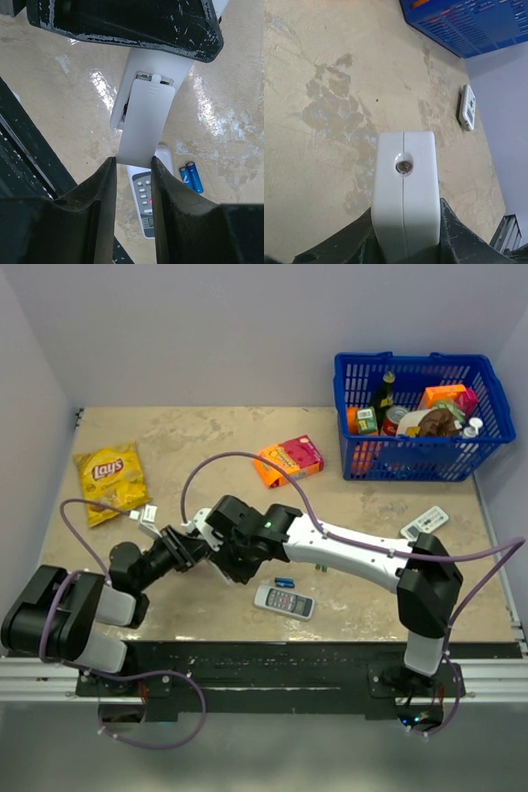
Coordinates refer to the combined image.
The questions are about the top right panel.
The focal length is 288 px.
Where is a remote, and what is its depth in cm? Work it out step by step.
Position in the image: (404, 198)
Endpoints: (373, 228), (440, 228)
Span in pixels = 440 - 373 = 67 px
True span ≈ 2.0 cm
Distance = focal length * true span / span in pixels = 288 * 2.0 / 67 = 8.6 cm
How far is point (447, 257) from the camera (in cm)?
7.7
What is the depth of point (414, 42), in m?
0.491
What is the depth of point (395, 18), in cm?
44.5
